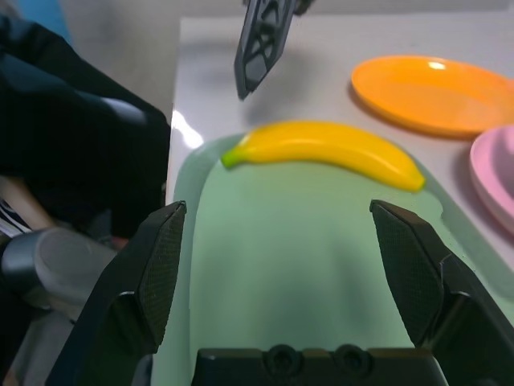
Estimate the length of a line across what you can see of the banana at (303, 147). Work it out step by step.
Actual size ≈ 14.4 cm
Opposite edges: (241, 140), (414, 162)
Size in pixels = √((414 − 241)² + (162 − 140)²) = 174 px
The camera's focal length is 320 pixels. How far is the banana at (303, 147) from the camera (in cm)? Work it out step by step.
Depth = focal length × actual size / size in pixels = 320 × 14.4 / 174 = 26.5 cm
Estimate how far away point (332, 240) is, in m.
0.217
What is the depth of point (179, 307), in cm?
18.0
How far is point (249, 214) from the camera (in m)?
0.236
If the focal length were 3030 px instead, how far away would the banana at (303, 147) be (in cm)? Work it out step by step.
Depth = focal length × actual size / size in pixels = 3030 × 14.4 / 174 = 250.8 cm
